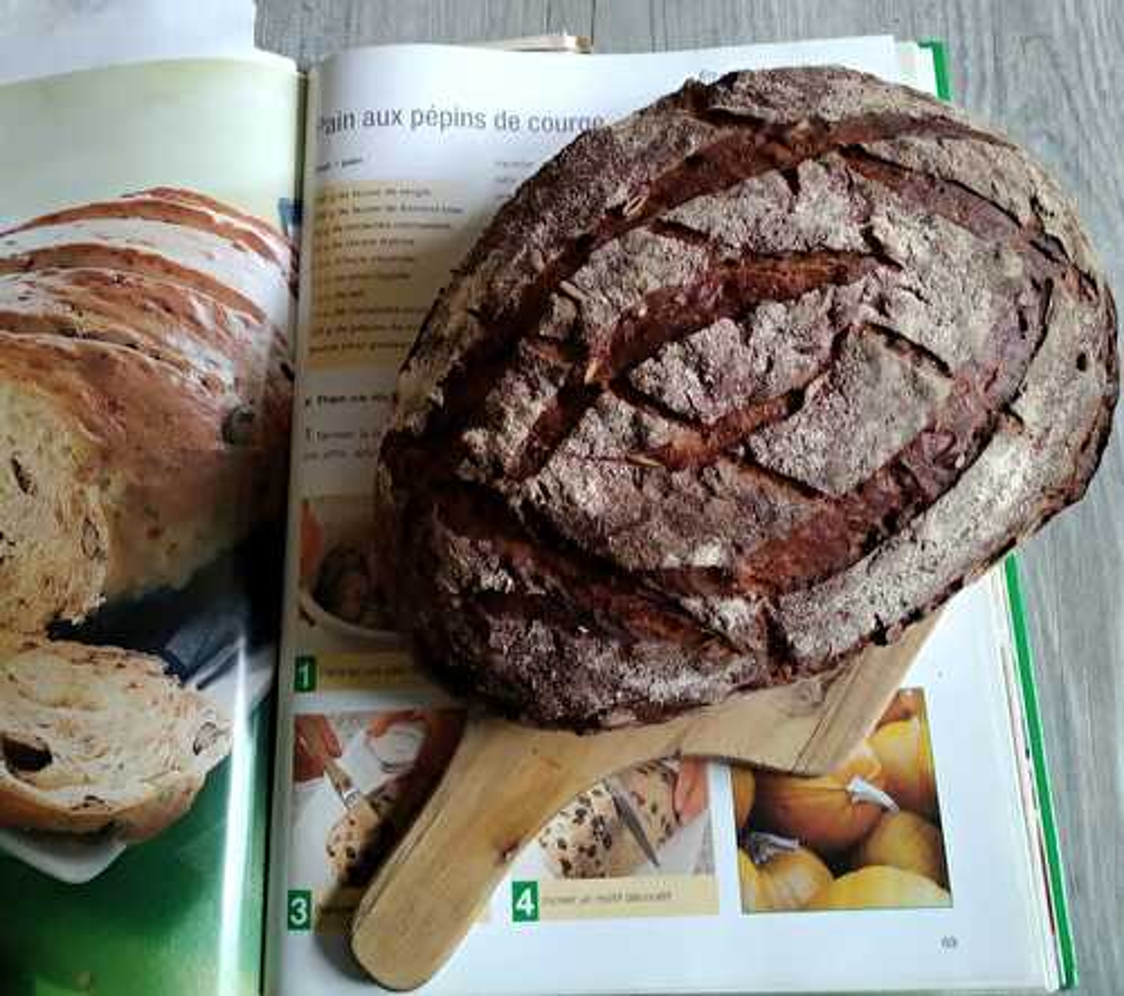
Say which is nearer to the lens: pixel (898, 610) or pixel (425, 151). Answer in a sentence. Answer: Pretty sure it's pixel (898, 610).
I'd like the distance from the camera to the cutting board handle. A rough figure will do. Answer in a sentence. Answer: It's 508 mm away.
Compute the depth of the dark rye bread in camera coordinates. A rough figure will do. Answer in a sentence. Answer: That's 452 mm.
Estimate the camera's range to pixel (630, 363). A rough figure will do. Answer in a sentence. Answer: Its depth is about 456 mm.
how far is the cutting board handle @ (468, 844) from the dark rye bread @ (740, 399) in real life
A rough figure will do. Tell me briefly. Answer: 162 mm or so.
